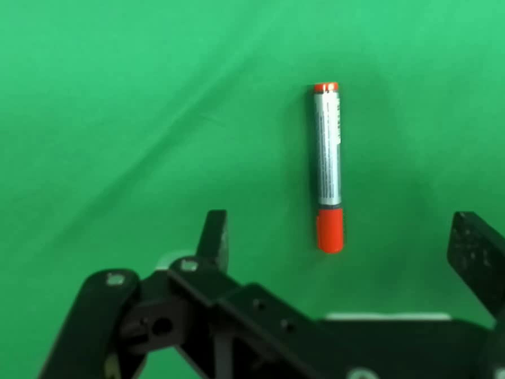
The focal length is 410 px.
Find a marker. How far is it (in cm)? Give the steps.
Pixel: (330, 235)
Opposite edges: (325, 82), (330, 252)
Span in the image = √((330 − 325)² + (252 − 82)²) = 170 px
Real span ≈ 12.6 cm
Depth = focal length × real span ÷ span in the image = 410 × 12.6 ÷ 170 = 30.4 cm
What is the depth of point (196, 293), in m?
0.10
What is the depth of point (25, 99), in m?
0.29
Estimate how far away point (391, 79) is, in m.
0.31
